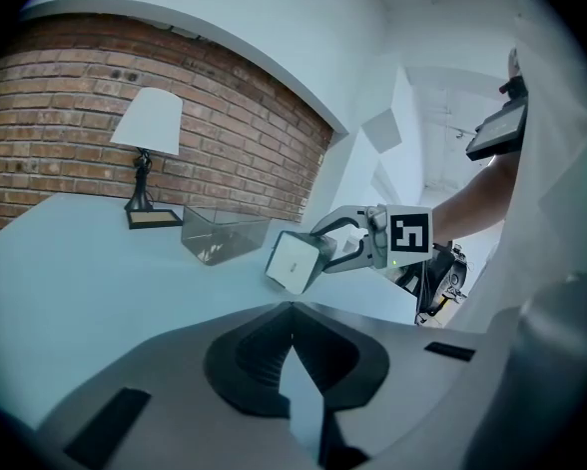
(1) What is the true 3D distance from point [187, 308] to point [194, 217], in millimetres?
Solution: About 177 millimetres
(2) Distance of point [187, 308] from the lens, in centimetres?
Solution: About 18.5 centimetres
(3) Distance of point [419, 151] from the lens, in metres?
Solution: About 2.131 metres
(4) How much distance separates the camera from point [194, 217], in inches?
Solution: About 10.8 inches
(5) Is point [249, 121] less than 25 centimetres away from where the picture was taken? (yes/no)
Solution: No
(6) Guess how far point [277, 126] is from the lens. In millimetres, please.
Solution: About 647 millimetres
